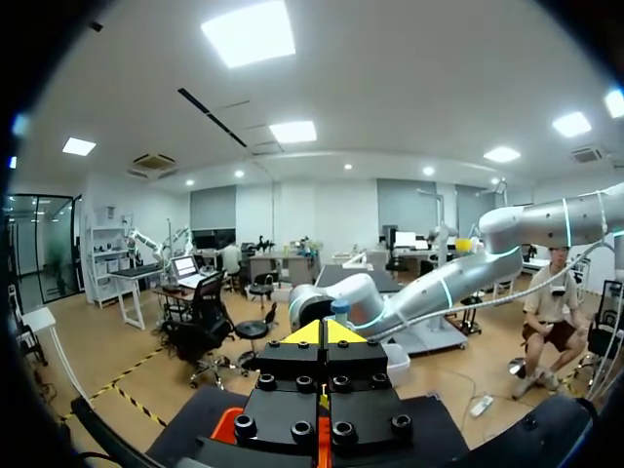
The point at x=423, y=166 appears at a camera distance of 3.72 metres.
The point at x=488, y=186 has a depth from the camera of 4.58 metres.
The point at x=435, y=385 lies at roughly 1.18 metres from the camera.
In the comparison between the point at x=171, y=322 and the point at x=424, y=189, the closer to the camera is the point at x=171, y=322.
The point at x=434, y=253 is at a depth of 4.43 metres.
A string stretched from the point at x=171, y=322 to the point at x=478, y=243 would measure 4.53 metres.
